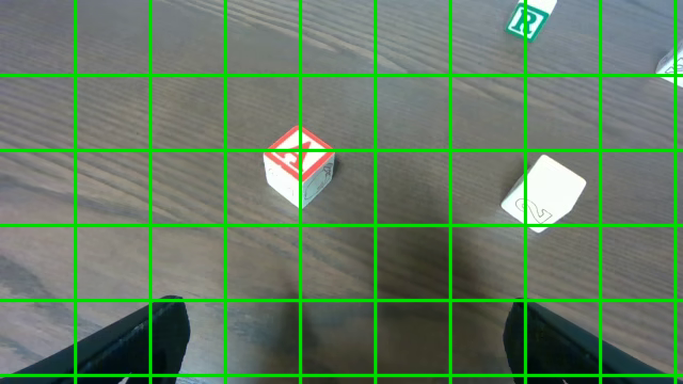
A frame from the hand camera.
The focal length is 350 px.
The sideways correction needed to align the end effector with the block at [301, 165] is 2.3 cm left.
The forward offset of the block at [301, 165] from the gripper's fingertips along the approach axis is 10.8 cm.
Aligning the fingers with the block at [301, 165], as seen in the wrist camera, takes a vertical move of 0.1 cm up.
